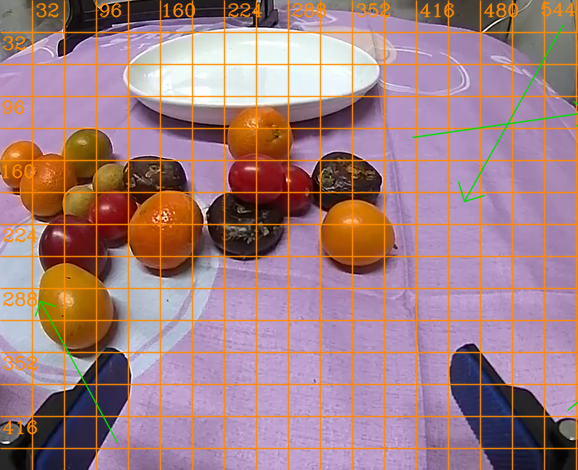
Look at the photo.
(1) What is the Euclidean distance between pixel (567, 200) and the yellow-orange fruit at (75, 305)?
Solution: Around 33.8cm, point to point.
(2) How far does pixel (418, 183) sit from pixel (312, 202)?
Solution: ~7.9cm
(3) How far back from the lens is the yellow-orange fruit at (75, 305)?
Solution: Approximately 14.7cm.
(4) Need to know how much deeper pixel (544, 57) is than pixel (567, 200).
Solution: Pixel (544, 57) sits 71.3cm further back.
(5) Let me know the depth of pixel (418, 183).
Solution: Roughly 26.0cm from the viewpoint.
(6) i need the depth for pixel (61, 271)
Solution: The camera is 15.6cm from pixel (61, 271).
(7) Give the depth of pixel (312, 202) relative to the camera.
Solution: Close to 24.5cm.
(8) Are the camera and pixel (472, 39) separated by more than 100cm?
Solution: no
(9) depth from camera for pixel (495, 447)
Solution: Close to 7.3cm.
